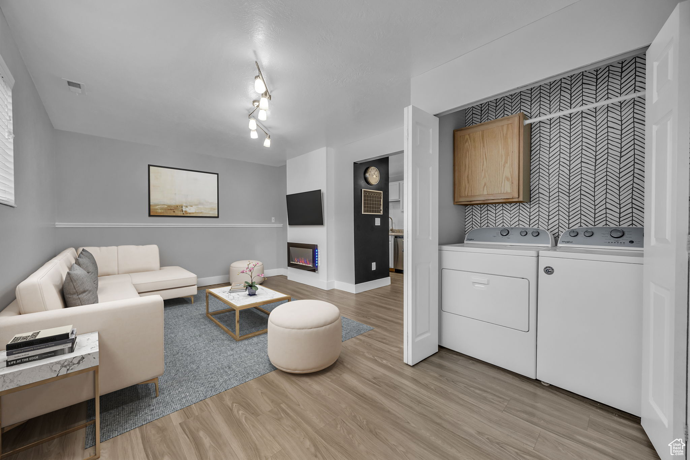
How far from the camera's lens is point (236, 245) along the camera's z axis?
5.48 m

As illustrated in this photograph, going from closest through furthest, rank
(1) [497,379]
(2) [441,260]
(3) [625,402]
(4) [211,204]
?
(3) [625,402] < (1) [497,379] < (2) [441,260] < (4) [211,204]

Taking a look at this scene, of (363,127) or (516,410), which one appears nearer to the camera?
(516,410)

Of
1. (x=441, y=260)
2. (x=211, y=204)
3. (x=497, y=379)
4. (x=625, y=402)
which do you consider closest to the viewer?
(x=625, y=402)

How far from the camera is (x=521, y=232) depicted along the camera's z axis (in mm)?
2463

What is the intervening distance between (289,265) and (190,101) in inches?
134

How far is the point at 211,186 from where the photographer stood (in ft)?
16.7

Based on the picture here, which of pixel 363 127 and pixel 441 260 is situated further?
pixel 363 127

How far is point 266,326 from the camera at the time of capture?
9.96 feet

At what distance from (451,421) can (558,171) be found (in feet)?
6.94

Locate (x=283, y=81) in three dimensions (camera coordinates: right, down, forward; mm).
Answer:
(-560, -1344, 2494)

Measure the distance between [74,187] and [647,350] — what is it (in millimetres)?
6075

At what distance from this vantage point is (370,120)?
3.45 metres

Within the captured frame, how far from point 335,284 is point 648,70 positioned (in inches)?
164

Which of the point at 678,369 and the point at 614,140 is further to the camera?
the point at 614,140

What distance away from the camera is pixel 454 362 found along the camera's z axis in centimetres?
225

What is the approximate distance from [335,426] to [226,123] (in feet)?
11.3

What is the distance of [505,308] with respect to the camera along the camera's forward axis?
6.80 feet

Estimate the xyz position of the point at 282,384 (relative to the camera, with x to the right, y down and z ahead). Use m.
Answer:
(-0.45, 1.10, 1.95)

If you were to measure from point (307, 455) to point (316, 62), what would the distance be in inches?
102

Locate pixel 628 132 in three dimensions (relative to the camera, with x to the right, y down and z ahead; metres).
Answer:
(2.04, -0.70, 1.98)

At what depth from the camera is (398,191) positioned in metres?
6.91

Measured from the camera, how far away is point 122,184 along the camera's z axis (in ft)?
14.0
